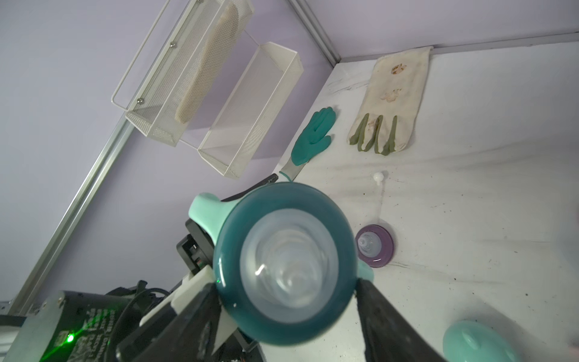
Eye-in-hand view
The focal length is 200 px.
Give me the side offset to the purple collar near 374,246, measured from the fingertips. 14.7 centimetres right, approximately.
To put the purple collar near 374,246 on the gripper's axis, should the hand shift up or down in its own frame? Go down.
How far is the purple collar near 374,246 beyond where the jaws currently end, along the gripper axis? The purple collar near 374,246 is 19.6 centimetres ahead.
